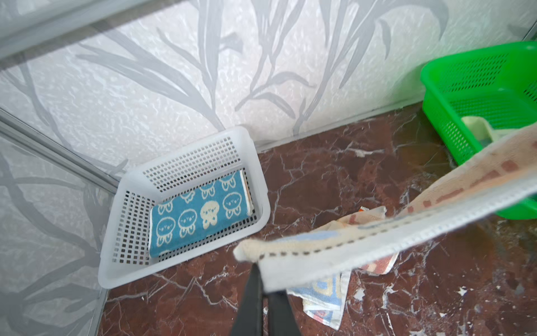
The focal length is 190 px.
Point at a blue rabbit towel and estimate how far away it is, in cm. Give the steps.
Location: (209, 208)
Opposite edges: (149, 234), (249, 192)
Size in pixels = √((249 - 149)² + (234 - 192)²) = 108 px
True size ≈ 26.6 cm
Distance = focal length × true size / size in pixels = 190 × 26.6 / 108 = 46.8 cm
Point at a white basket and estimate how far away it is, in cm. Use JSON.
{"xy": [224, 153], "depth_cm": 51.4}
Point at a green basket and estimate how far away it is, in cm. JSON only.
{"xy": [483, 82], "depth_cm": 47.0}
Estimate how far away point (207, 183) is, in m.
0.54
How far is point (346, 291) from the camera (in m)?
0.34
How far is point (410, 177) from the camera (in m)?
0.42
